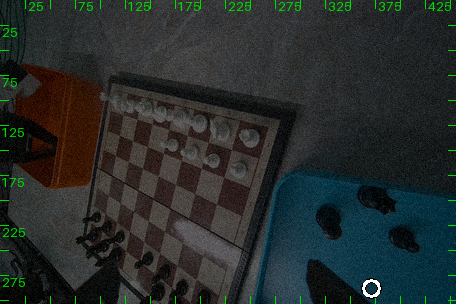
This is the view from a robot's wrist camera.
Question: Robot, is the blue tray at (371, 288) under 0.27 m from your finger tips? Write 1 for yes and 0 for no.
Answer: 1

